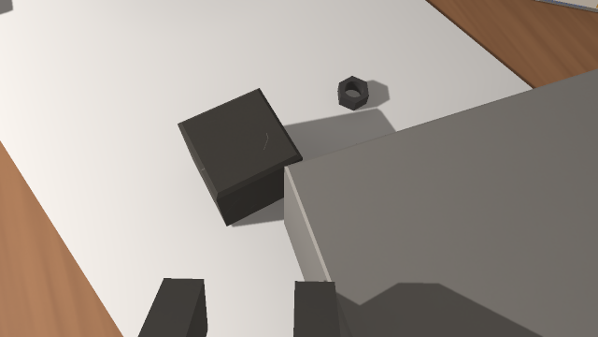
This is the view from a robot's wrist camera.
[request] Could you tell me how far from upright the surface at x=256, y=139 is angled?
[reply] 90 deg
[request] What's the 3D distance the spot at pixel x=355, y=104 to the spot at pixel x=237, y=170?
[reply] 7.1 centimetres
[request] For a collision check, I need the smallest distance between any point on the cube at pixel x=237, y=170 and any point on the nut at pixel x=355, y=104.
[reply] 3.7 centimetres
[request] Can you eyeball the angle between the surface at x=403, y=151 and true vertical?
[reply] 90 deg
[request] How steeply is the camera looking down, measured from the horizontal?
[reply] 65 deg
